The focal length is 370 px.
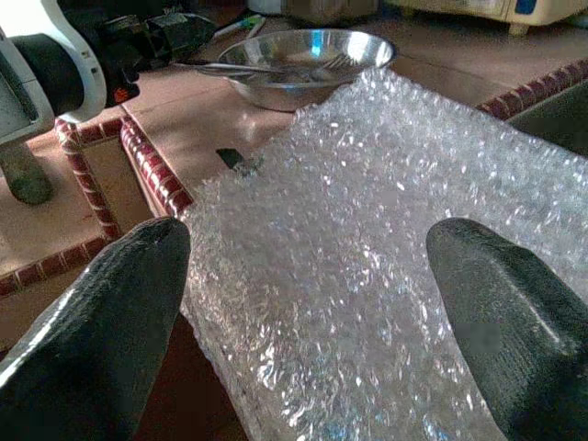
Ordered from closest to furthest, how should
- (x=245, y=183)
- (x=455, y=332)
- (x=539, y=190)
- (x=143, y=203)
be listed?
(x=455, y=332)
(x=539, y=190)
(x=245, y=183)
(x=143, y=203)

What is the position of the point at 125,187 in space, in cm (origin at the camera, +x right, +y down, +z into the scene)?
(-15.9, -2.6, 35.1)

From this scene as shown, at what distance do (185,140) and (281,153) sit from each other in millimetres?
114

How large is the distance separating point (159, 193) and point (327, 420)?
18.5cm

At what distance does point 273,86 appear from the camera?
12.11 inches

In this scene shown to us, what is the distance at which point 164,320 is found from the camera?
0.08 metres

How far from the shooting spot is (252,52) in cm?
36.4

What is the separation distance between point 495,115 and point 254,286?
0.25 m

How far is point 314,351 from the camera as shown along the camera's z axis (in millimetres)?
129

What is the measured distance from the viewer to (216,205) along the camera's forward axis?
0.642ft

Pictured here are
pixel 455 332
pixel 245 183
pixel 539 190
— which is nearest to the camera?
pixel 455 332

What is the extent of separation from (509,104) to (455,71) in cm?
7.3

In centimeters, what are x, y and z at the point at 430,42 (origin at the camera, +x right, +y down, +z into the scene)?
(15.8, -19.8, 41.8)

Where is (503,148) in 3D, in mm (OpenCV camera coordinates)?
(100, -32, 172)

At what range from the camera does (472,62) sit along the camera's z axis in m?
0.36

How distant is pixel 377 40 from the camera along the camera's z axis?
349mm

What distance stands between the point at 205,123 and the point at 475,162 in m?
0.22

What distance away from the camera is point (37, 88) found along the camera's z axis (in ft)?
0.67

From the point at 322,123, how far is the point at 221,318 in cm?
12.2

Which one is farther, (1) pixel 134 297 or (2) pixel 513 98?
(2) pixel 513 98

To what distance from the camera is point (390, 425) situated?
10.7 cm

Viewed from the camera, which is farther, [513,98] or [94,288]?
[513,98]

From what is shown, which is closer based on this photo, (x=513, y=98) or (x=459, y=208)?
(x=459, y=208)
